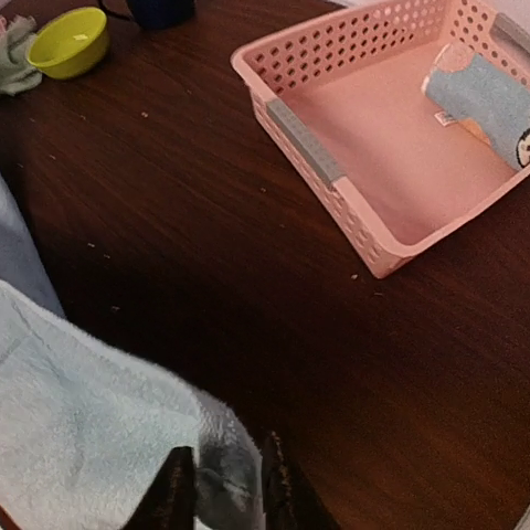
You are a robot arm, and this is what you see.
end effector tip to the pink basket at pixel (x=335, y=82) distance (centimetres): 35.9
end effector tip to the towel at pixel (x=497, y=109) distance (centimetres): 34.8
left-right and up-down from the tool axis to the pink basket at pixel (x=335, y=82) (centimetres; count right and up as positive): (10.9, 11.9)
